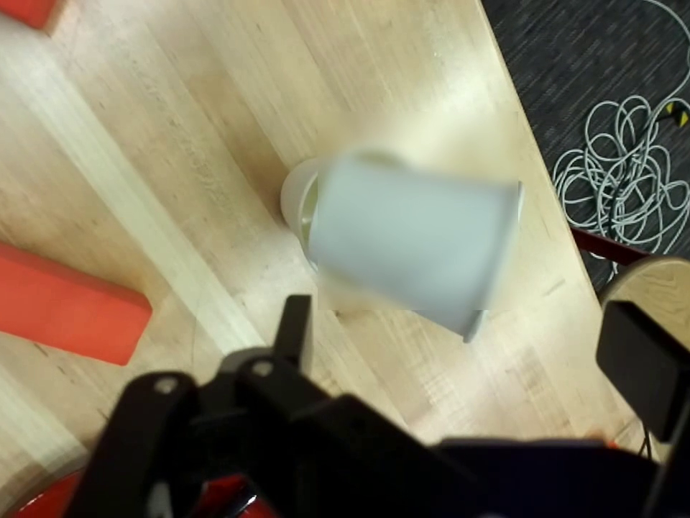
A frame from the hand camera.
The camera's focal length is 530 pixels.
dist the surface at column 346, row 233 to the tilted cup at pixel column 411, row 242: 0.033 m
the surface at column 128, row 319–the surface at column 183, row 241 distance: 0.062 m
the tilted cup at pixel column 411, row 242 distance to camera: 0.235 m
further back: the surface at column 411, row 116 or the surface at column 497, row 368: the surface at column 497, row 368
